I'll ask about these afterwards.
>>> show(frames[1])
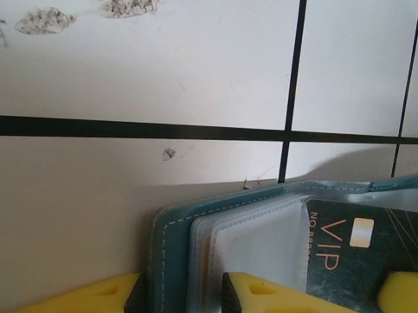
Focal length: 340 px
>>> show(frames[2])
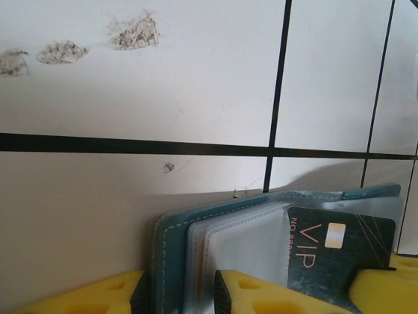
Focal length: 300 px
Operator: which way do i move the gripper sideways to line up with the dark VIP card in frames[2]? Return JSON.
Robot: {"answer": "right"}
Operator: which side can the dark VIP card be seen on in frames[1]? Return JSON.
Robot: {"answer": "right"}
